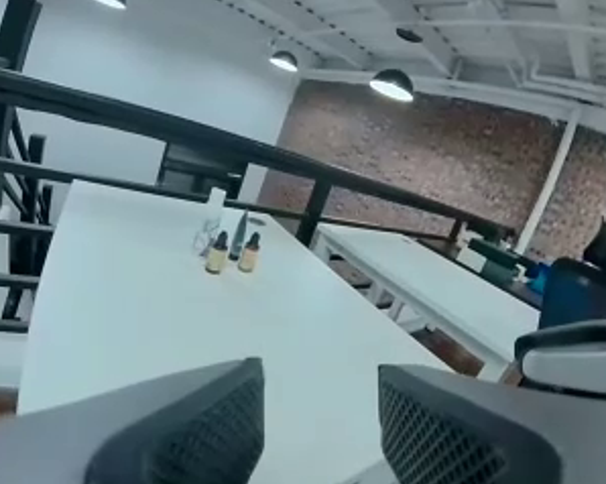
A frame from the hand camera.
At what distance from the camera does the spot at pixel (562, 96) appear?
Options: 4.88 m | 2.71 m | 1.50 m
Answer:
2.71 m
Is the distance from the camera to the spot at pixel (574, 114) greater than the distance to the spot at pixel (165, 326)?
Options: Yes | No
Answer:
Yes
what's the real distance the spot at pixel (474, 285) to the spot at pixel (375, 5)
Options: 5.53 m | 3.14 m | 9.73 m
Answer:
3.14 m
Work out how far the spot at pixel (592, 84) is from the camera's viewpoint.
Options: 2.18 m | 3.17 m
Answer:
2.18 m
